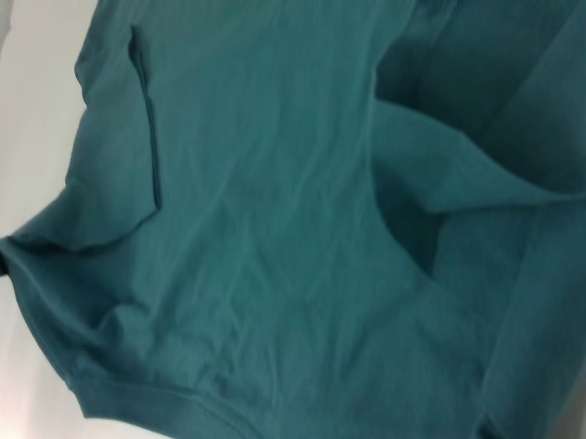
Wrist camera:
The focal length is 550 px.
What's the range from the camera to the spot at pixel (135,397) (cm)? 36.5 centimeters.
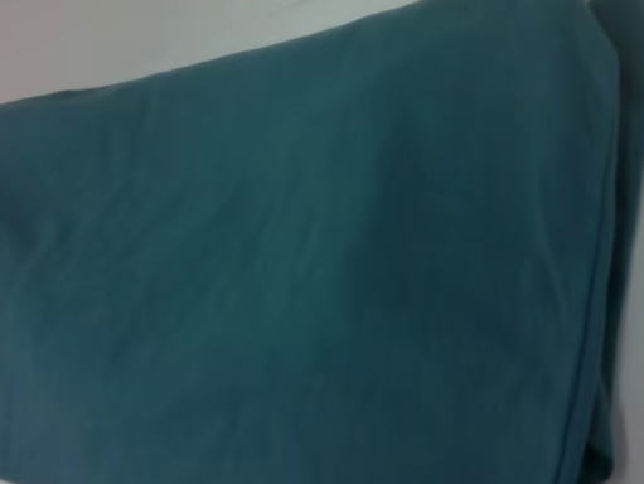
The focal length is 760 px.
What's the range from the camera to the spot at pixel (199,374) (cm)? 30.6 centimeters.
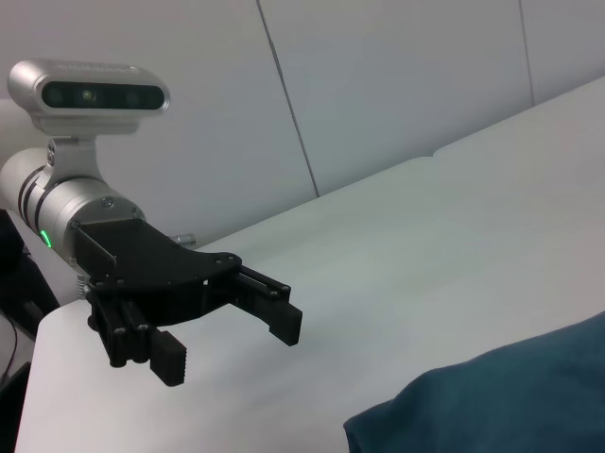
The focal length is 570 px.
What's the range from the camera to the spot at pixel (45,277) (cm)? 79.8 centimeters.
